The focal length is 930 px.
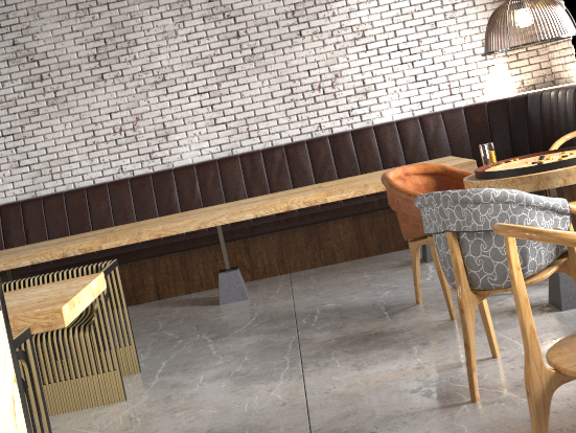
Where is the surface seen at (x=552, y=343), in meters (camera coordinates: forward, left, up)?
(4.76, -1.30, -0.62)

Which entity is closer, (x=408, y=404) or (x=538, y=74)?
(x=408, y=404)

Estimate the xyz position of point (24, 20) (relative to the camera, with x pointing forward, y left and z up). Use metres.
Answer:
(9.20, 2.70, 2.00)

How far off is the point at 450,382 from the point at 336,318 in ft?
6.13

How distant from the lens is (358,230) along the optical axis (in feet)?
27.8

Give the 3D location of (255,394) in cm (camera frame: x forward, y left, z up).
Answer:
(490, 17, -91)

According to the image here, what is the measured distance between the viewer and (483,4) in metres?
9.28

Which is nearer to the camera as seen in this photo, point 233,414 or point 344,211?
point 233,414

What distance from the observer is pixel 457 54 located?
30.6ft

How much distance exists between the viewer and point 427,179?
6136 mm

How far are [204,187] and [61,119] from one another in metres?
1.72

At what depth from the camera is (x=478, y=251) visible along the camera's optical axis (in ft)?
13.4

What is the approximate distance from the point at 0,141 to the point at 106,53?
142 cm

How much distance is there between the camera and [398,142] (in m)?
8.89

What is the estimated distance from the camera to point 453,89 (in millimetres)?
9356

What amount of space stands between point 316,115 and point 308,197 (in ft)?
7.58

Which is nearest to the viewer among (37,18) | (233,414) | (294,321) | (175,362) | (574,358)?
(574,358)

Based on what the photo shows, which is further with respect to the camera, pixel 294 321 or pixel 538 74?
pixel 538 74

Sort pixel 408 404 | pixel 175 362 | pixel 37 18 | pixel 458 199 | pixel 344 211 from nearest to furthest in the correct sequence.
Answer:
pixel 458 199 → pixel 408 404 → pixel 175 362 → pixel 344 211 → pixel 37 18

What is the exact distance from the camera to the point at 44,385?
17.3 ft

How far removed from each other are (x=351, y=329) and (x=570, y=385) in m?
1.94

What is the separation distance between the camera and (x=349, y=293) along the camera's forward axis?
7041 mm

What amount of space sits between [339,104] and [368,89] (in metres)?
0.33
